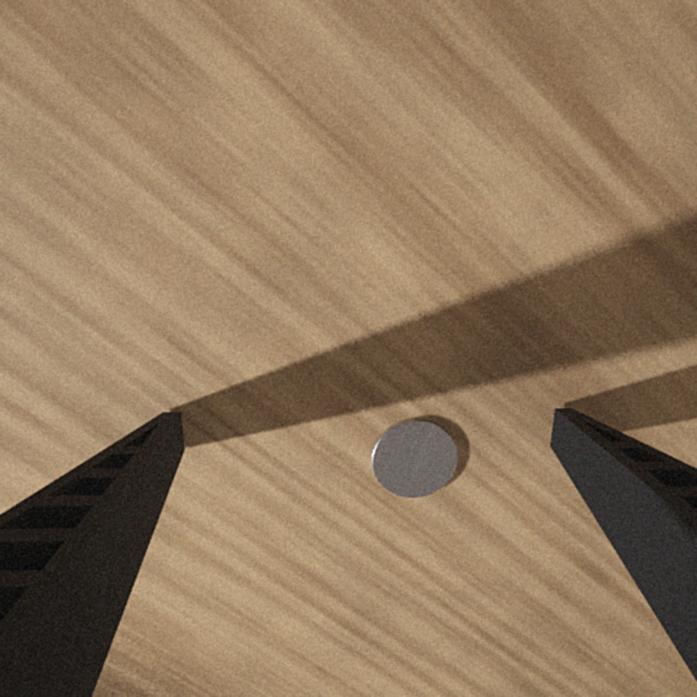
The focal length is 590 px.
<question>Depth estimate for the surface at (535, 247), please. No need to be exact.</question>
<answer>About 15 cm</answer>
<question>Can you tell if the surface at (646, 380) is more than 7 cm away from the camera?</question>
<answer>Yes</answer>
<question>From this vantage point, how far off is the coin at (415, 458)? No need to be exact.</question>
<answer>About 16 cm</answer>
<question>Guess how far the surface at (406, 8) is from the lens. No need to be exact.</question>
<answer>About 13 cm</answer>
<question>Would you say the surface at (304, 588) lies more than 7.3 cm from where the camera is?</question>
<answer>Yes</answer>
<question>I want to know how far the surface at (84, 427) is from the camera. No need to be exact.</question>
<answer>About 16 cm</answer>
